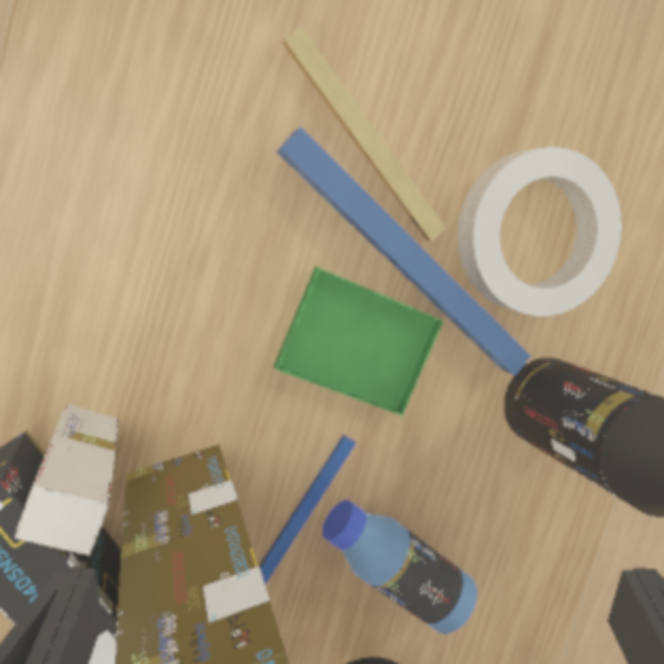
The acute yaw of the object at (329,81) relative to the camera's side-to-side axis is 51°.
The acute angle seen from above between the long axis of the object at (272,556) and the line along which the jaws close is 57°.
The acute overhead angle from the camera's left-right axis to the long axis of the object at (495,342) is 42°.
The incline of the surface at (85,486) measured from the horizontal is 90°.
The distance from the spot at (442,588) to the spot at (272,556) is 118 mm.
